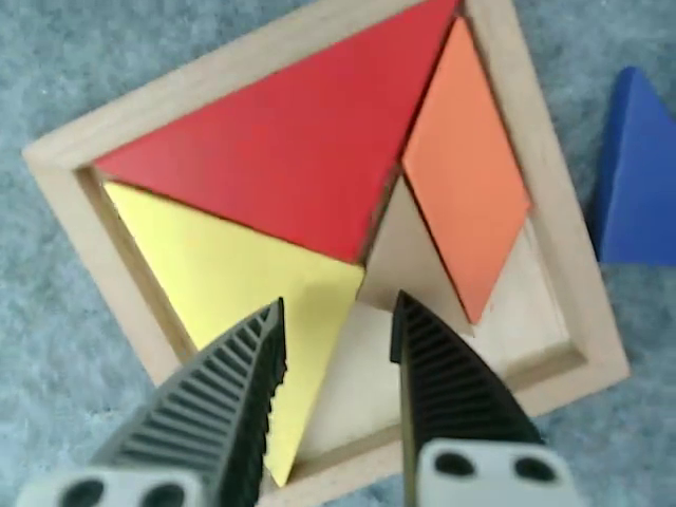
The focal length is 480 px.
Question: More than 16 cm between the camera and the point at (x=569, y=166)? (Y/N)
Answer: N

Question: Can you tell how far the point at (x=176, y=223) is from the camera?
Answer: 11.6 cm

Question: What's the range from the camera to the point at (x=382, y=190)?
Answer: 11.8 cm

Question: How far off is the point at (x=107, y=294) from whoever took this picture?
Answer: 12.2 cm

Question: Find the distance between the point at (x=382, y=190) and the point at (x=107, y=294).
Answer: 7.4 cm

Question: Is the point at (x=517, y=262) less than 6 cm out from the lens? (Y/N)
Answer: N

